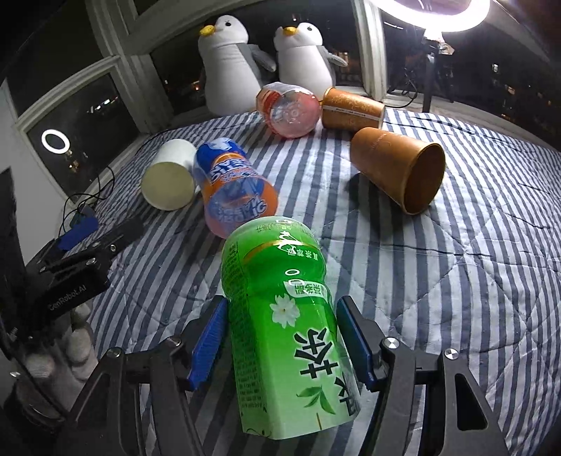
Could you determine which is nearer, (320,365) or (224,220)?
(320,365)

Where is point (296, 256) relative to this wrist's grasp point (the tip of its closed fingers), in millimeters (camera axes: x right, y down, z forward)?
(7, -30, -19)

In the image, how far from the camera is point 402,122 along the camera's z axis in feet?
0.94

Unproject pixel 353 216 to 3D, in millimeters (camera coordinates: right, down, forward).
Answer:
(68, -25, 195)

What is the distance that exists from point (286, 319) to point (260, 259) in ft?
0.11

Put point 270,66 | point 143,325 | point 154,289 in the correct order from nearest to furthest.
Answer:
point 143,325
point 154,289
point 270,66

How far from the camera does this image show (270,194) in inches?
7.25

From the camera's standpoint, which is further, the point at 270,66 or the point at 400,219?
the point at 270,66

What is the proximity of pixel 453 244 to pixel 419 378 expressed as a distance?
146mm

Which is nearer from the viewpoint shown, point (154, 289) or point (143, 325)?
point (143, 325)

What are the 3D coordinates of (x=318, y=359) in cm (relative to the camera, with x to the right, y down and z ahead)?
(1.5, 4.8, 7.9)

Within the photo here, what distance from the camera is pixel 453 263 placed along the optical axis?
142 mm

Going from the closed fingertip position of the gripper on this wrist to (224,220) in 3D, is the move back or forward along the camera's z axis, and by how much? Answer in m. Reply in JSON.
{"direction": "forward", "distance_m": 0.052}

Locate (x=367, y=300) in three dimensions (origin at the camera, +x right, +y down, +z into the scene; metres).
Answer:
(0.063, 0.042, 0.146)

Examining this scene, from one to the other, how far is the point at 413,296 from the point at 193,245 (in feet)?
0.70

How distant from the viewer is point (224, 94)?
1.295 feet

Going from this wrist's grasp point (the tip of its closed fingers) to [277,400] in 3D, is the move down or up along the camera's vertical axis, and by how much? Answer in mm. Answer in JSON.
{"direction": "down", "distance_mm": 23}

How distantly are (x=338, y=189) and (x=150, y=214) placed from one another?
0.851 ft

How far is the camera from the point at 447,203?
0.18 meters

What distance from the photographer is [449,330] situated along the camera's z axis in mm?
113

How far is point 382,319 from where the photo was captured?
0.14m

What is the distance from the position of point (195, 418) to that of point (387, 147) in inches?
10.50

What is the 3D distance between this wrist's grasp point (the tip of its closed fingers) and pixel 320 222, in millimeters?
96

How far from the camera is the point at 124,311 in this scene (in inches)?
7.23

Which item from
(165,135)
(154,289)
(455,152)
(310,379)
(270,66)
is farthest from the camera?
(165,135)

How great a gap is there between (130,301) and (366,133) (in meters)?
0.30

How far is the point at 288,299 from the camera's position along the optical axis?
96 mm
